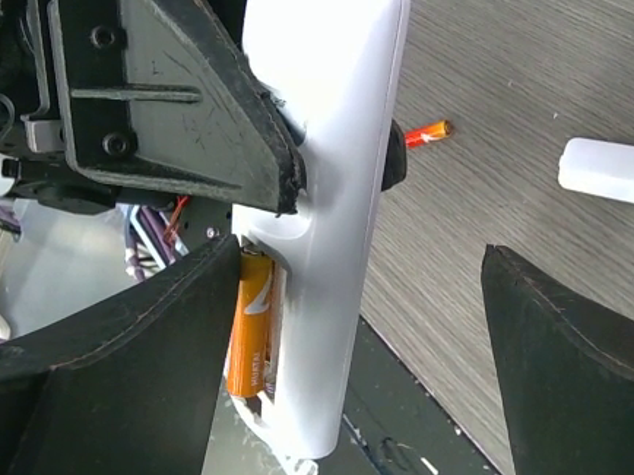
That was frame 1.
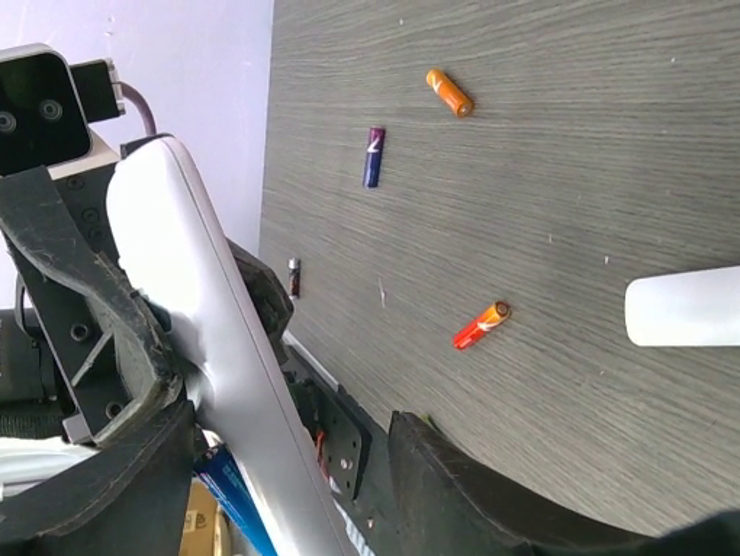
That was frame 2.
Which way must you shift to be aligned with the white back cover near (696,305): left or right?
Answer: Right.
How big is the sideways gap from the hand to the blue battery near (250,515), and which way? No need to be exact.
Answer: Left by 0.01 m.
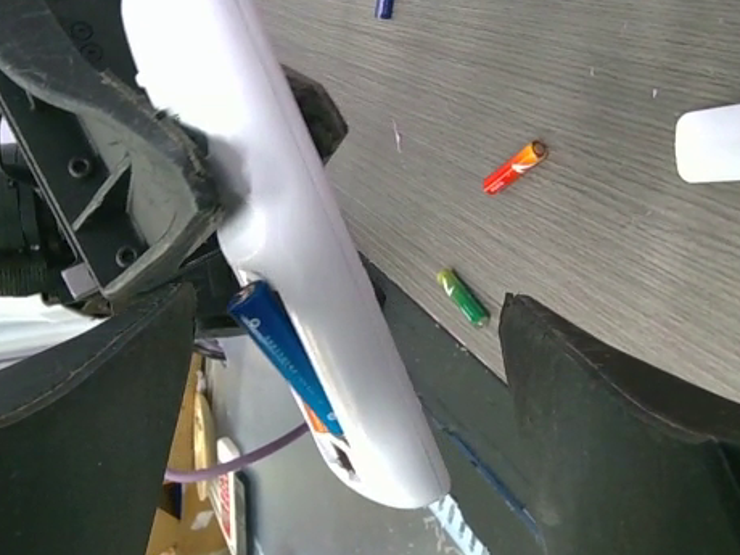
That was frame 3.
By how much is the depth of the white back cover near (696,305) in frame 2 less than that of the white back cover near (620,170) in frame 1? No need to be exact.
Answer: 0.07 m.
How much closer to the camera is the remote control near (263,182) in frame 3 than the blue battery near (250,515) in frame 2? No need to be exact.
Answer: 0.02 m.
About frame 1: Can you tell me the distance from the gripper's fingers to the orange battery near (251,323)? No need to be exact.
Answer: 0.03 m.
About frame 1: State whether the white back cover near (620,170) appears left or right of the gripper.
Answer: Right.
